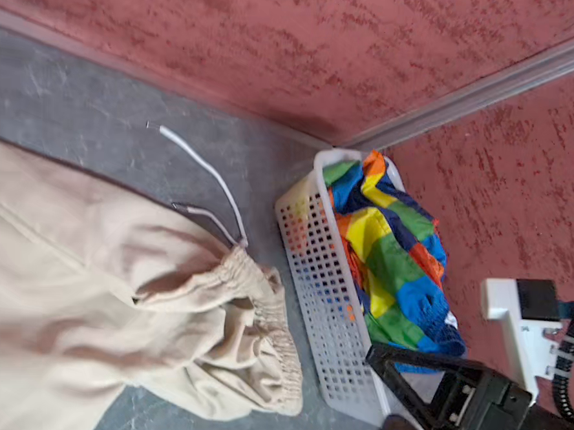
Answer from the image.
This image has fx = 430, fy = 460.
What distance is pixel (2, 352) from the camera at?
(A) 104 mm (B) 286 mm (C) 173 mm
(B) 286 mm
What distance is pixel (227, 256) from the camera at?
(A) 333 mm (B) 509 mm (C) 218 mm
(B) 509 mm
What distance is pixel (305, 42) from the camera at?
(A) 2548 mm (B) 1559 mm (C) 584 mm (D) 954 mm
(C) 584 mm
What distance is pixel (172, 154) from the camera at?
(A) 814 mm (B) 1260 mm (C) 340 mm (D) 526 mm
(D) 526 mm
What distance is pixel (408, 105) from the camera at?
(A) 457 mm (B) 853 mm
(B) 853 mm
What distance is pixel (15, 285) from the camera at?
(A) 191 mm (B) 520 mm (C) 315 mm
(C) 315 mm
